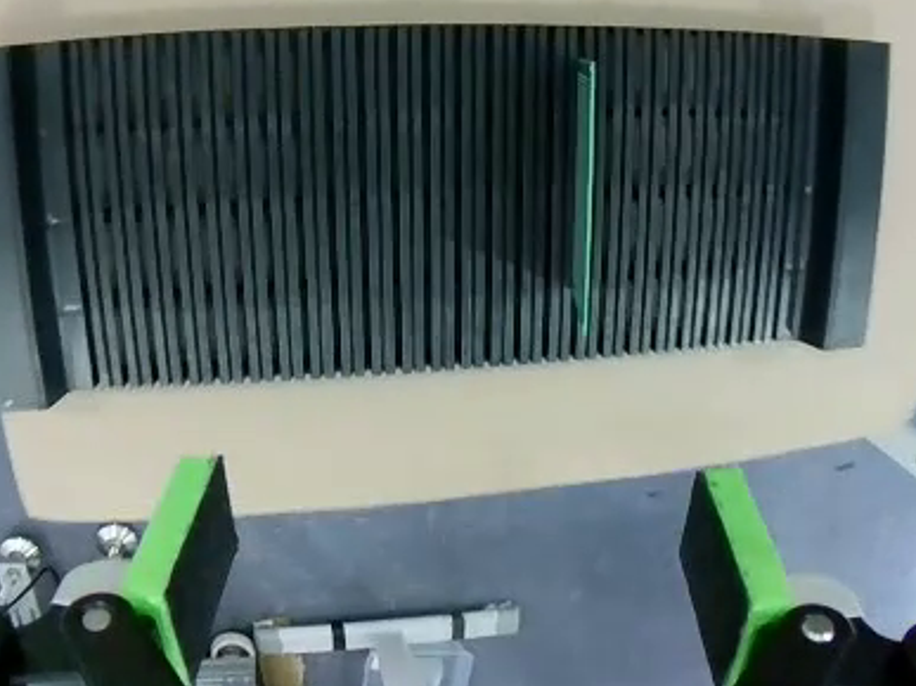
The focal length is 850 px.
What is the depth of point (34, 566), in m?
1.35
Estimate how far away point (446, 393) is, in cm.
46.8
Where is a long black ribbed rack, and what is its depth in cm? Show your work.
Pixel: (282, 211)
Opposite edges: (444, 26), (468, 368)
Size in the image = √((468 − 444)² + (368 − 26)²) = 343 px
Actual size ≈ 17.7 cm
Depth = focal length × actual size / size in the image = 850 × 17.7 / 343 = 43.9 cm
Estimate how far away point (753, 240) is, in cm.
45.7
